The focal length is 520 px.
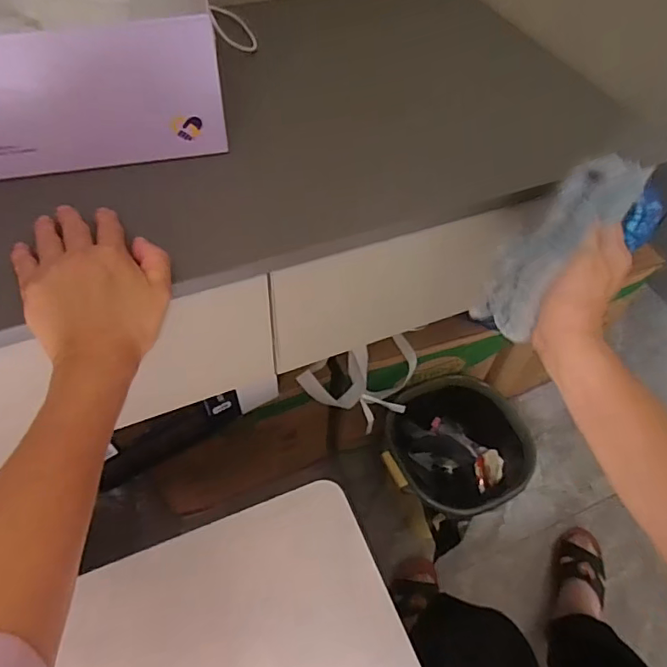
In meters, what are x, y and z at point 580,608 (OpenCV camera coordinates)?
(0.441, 0.493, 0.932)

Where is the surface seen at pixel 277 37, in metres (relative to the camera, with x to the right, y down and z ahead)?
(-0.067, -0.356, 0.627)

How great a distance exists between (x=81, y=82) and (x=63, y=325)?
0.201 m

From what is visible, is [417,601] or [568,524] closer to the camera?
[417,601]

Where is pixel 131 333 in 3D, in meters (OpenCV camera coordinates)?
(-0.139, 0.000, 0.358)

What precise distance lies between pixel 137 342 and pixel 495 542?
91.7cm

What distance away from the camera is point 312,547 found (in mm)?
606

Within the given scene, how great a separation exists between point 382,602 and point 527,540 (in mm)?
577

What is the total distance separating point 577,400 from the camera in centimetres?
38.5

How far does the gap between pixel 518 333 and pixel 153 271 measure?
288mm

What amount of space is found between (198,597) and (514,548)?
2.277 feet

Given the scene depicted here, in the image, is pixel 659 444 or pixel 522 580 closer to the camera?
pixel 659 444

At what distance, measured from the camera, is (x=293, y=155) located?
0.553 meters

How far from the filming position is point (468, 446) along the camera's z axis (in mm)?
950

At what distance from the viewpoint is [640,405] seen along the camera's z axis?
0.360 meters

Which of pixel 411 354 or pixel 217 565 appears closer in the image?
pixel 217 565

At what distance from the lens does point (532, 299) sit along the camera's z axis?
1.334 ft

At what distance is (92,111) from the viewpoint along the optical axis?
430 mm

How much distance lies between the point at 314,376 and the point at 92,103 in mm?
505

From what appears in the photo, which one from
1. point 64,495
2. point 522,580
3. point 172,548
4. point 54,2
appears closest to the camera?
point 64,495

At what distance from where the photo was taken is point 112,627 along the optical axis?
0.546 metres

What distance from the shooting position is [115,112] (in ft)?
1.431

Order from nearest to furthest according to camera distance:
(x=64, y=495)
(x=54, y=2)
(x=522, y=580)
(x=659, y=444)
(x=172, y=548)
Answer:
(x=64, y=495), (x=659, y=444), (x=54, y=2), (x=172, y=548), (x=522, y=580)
